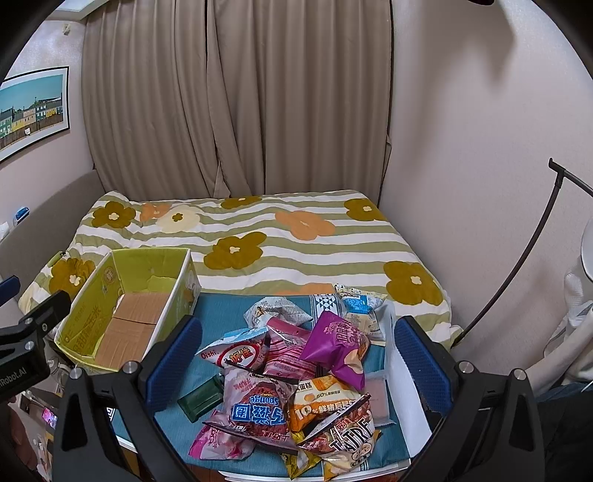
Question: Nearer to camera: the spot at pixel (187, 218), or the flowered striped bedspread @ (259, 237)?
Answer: the flowered striped bedspread @ (259, 237)

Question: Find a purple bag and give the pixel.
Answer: (334, 345)

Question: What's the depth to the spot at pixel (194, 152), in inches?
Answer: 52.3 inches

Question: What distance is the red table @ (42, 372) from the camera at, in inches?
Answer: I can't answer that: there isn't a red table in the photo.

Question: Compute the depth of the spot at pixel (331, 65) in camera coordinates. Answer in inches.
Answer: 41.9 inches

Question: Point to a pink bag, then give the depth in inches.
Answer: (259, 404), 8.7 inches

